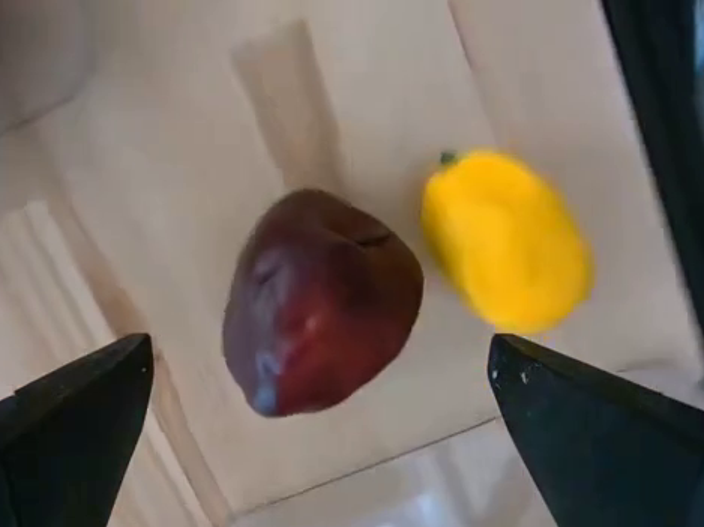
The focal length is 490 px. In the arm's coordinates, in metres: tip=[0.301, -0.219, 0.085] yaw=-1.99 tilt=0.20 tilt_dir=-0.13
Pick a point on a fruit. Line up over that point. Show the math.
Fruit: at (327, 280)
Spot straight below the gripper: (323, 320)
Offset right in the picture ≈ 0.001 m
Offset up in the picture ≈ 0.012 m
Picture right, in the arm's axes = (cos(yaw), sin(yaw)) = (cos(-1.99), sin(-1.99)) = (-0.407, -0.913)
Picture up, in the arm's axes = (-sin(yaw), cos(yaw)) = (0.913, -0.407)
Move = offset right × picture right + offset up × picture up = 0.001 × (-0.407, -0.913) + 0.012 × (0.913, -0.407) = (0.011, -0.006) m
Goal = tip + move = (0.301, -0.219) + (0.011, -0.006) = (0.312, -0.225) m
Distance to move = √(0.011² + (-0.006)²) = 0.013 m
Lined up before the move (within 0.02 m)? 0.013 < 0.02, so yes
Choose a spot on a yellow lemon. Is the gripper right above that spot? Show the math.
Yellow lemon: at (511, 248)
Spot straight below the gripper: (323, 320)
Offset right in the picture ≈ 0.059 m
Offset up in the picture ≈ 0.020 m
Picture right, in the arm's axes = (cos(yaw), sin(yaw)) = (cos(-1.99), sin(-1.99)) = (-0.407, -0.913)
Picture up, in the arm's axes = (-sin(yaw), cos(yaw)) = (0.913, -0.407)
Move = offset right × picture right + offset up × picture up = 0.059 × (-0.407, -0.913) + 0.020 × (0.913, -0.407) = (-0.006, -0.062) m
Goal = tip + move = (0.301, -0.219) + (-0.006, -0.062) = (0.295, -0.281) m
Distance to move = √((-0.006)² + (-0.062)²) = 0.062 m
Lined up (within 0.02 m)? 0.062 ≥ 0.02, so no
